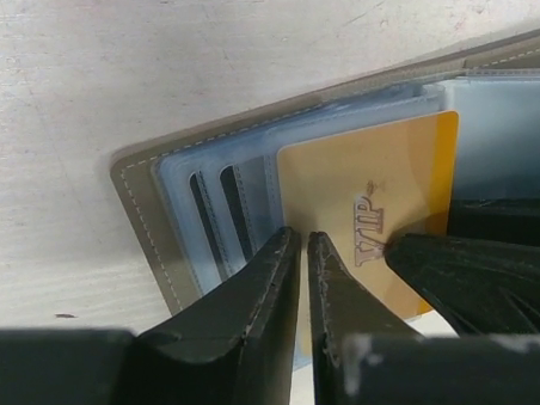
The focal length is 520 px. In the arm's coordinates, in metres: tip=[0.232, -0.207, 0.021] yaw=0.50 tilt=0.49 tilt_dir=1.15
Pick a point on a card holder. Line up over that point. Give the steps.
Card holder: at (137, 188)
Spot straight below the gripper: (284, 209)
Error right in the picture ≈ -0.040 m
Error up in the picture ≈ 0.020 m
Picture right, in the arm's axes = (cos(yaw), sin(yaw)) = (cos(0.50), sin(0.50)) = (0.878, 0.479)
Picture up, in the arm's axes = (-sin(yaw), cos(yaw)) = (-0.479, 0.878)
Move = error right × picture right + error up × picture up = -0.040 × (0.878, 0.479) + 0.020 × (-0.479, 0.878) = (-0.045, -0.002) m
Goal = tip + move = (0.232, -0.207) + (-0.045, -0.002) = (0.187, -0.209) m
Distance to move = √((-0.045)² + (-0.002)²) = 0.045 m
Lined up already (within 0.02 m)? 0.045 ≥ 0.02, so no
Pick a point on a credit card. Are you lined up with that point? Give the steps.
Credit card: at (369, 173)
Spot straight below the gripper: (284, 209)
Error right in the picture ≈ 0.023 m
Error up in the picture ≈ 0.015 m
Picture right, in the arm's axes = (cos(yaw), sin(yaw)) = (cos(0.50), sin(0.50)) = (0.878, 0.479)
Picture up, in the arm's axes = (-sin(yaw), cos(yaw)) = (-0.479, 0.878)
Move = error right × picture right + error up × picture up = 0.023 × (0.878, 0.479) + 0.015 × (-0.479, 0.878) = (0.013, 0.024) m
Goal = tip + move = (0.232, -0.207) + (0.013, 0.024) = (0.245, -0.183) m
Distance to move = √(0.013² + 0.024²) = 0.027 m
Lined up (within 0.02 m)? 0.027 ≥ 0.02, so no
